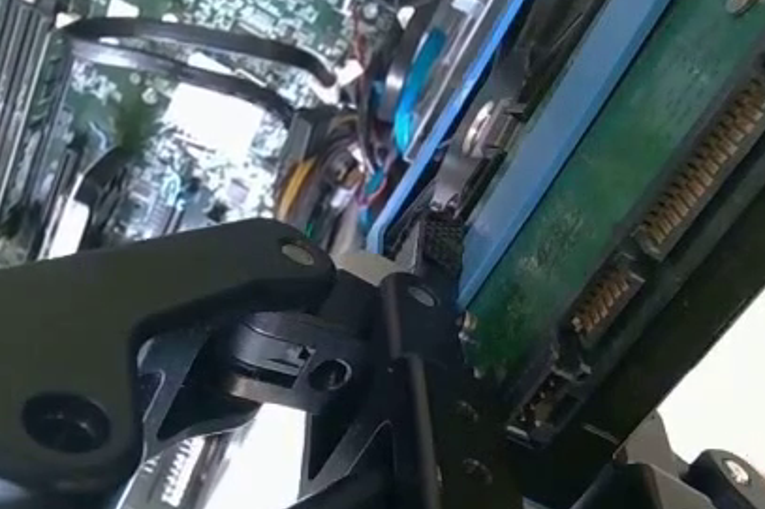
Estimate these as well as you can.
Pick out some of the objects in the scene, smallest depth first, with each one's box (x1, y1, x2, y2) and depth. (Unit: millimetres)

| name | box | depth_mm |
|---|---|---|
| black cable | [70, 38, 295, 126] | 237 |
| black cable | [60, 17, 336, 88] | 245 |
| black cable | [357, 54, 383, 171] | 333 |

